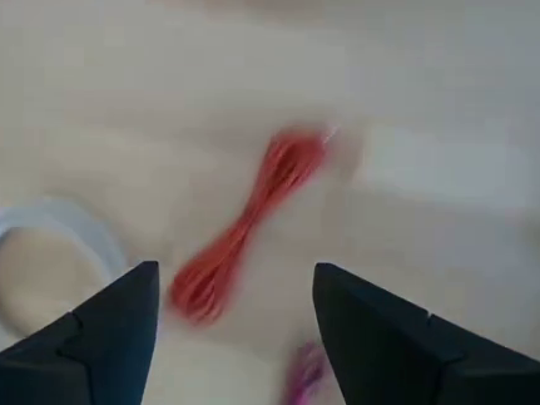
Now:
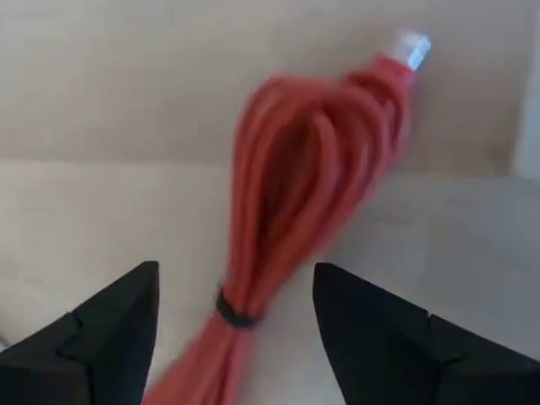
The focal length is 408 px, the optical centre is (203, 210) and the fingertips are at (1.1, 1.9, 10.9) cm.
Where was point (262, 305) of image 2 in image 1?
[263, 215]
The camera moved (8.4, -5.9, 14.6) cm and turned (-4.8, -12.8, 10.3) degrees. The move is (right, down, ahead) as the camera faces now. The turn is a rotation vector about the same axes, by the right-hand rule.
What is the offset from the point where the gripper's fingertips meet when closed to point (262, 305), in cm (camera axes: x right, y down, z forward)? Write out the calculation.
In image 1: (263, 215)
Lens distortion: small
With the camera's turn undone = (263, 215) rotated by (4.8, 12.8, -10.3) degrees = (358, 160)
Disparity in y = 160 - 305 = -145 px
Pixels from centre = 160 - 210 = -50 px
Depth = (focal length * move down - pixels from centre * move ahead) / disparity = (408 * (-5.9) - (-50) * 14.6) / (-145) = (-2407.2 - (-730)) / (-145) = -1677.2 / (-145) = 11.6 cm
Right of the camera = (x - centre x) * depth / focal length = (262 - 203) * 11.6 / 408 = 1.7 cm
Down from the camera = (y - centre y) * depth / focal length = (305 - 210) * 11.6 / 408 = 2.7 cm
Offset = (right, down, depth) - fingertips = (1.7, 2.7, 11.6) - (1.1, 1.9, 10.9) = (0.6, 0.8, 0.7) cm
Would closing now pinch that exact spot? maybe
